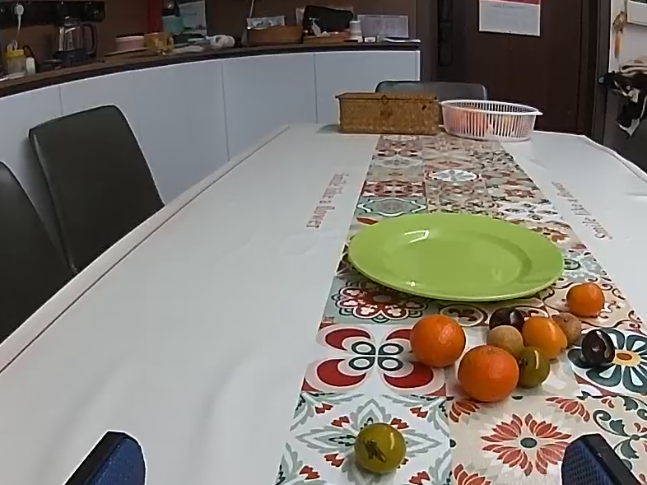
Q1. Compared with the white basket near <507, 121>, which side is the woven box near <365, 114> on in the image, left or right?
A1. left

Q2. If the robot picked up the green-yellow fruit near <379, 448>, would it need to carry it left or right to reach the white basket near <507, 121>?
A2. right

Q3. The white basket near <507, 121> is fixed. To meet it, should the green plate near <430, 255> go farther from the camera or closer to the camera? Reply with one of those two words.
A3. farther

